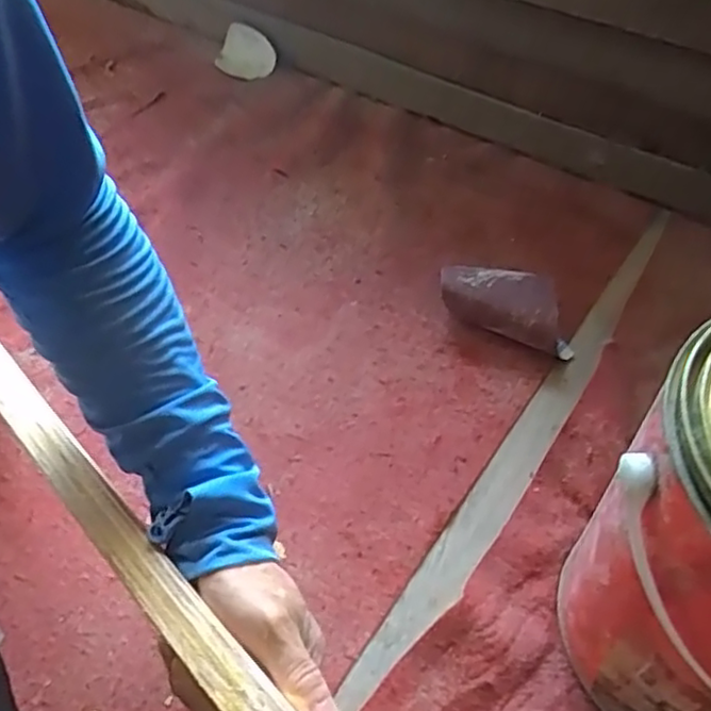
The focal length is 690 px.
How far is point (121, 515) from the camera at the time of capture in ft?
1.311

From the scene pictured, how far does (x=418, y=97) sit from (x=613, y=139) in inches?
9.57

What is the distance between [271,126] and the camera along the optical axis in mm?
860

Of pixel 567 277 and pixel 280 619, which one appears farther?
pixel 567 277

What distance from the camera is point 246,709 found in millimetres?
331

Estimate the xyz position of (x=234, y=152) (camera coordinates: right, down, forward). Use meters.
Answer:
(-0.145, -0.244, 0.826)

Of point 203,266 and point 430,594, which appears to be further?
point 203,266

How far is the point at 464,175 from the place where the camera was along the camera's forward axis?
0.768m

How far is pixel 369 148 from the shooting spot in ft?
2.770

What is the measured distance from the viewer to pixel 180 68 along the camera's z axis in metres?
0.939

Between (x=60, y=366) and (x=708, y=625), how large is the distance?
1.138 feet

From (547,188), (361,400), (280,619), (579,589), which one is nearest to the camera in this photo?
(280,619)

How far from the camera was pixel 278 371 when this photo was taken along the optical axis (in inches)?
24.55

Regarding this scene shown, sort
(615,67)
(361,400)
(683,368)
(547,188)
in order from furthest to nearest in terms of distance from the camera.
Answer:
(547,188) → (615,67) → (361,400) → (683,368)

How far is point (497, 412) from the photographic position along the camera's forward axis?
594 millimetres

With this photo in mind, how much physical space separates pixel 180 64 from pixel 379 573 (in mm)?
766

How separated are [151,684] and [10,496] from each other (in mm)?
199

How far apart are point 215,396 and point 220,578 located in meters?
0.103

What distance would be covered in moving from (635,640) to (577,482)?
0.187 meters

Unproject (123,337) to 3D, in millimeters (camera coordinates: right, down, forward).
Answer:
(-128, -10, 381)

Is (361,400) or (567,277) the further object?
(567,277)

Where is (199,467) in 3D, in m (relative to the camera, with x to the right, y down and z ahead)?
(-0.088, 0.064, 0.390)

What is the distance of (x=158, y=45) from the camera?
99.6 cm
